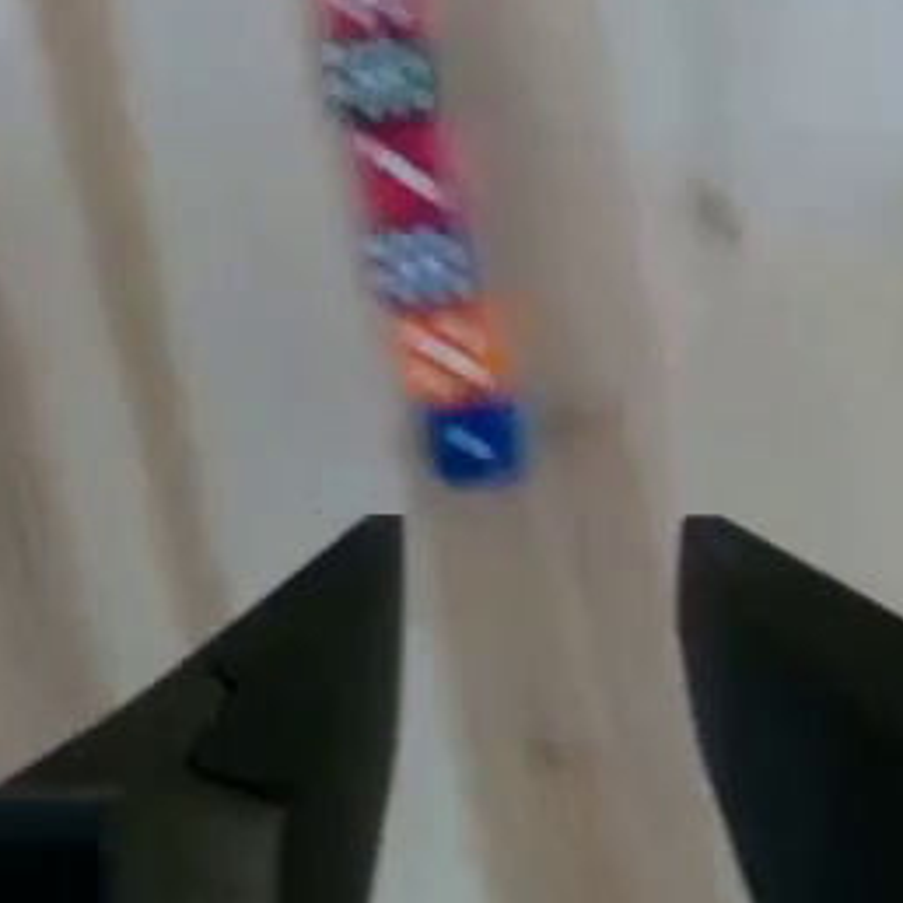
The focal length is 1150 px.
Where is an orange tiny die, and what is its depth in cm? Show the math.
Position in the image: (453, 362)
Edges: (397, 365), (497, 348)
Size in pixels = sqrt((497 - 397)**2 + (365 - 348)**2) = 101 px
Real size ~ 1.5 cm
Depth = focal length * real size / size in pixels = 1150 * 1.5 / 101 = 17.1 cm
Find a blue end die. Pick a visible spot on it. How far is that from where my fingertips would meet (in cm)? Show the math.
Where the fingertips would meet: pixel (556, 563), depth ~ 10.9 cm
Blue end die: pixel (477, 435), depth ~ 17.2 cm
Forward = object depth - fingertip depth = 17.2 - 10.9 = 6.3 cm
Right of the fingertips ~ -0.6 cm
Down from the fingertips ~ -0.8 cm
Total distance = sqrt(forward**2 + right**2 + down**2) = sqrt(6.3**2 + (-0.6)**2 + (-0.8)**2) = 6.4 cm
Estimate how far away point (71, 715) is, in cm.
19.9
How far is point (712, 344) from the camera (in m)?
0.178
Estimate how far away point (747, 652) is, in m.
0.086
